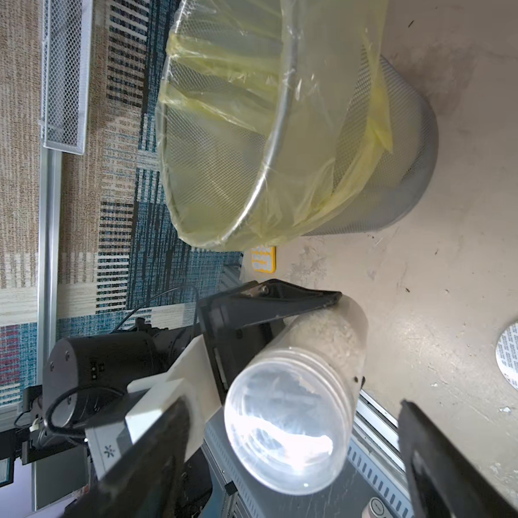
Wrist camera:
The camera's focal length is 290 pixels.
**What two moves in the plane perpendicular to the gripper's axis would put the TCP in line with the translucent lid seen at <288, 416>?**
left by 0.3cm, down by 2.3cm

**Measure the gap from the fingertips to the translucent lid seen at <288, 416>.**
3.0cm

